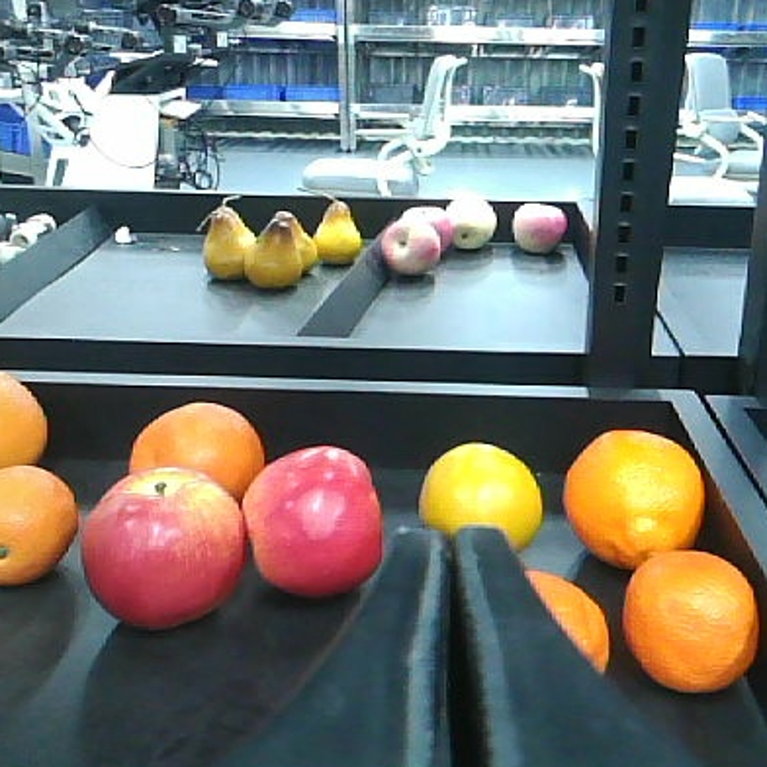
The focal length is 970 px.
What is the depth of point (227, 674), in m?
0.558
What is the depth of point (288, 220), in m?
1.306
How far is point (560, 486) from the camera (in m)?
0.795
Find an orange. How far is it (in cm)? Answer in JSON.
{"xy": [634, 496], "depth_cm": 63.5}
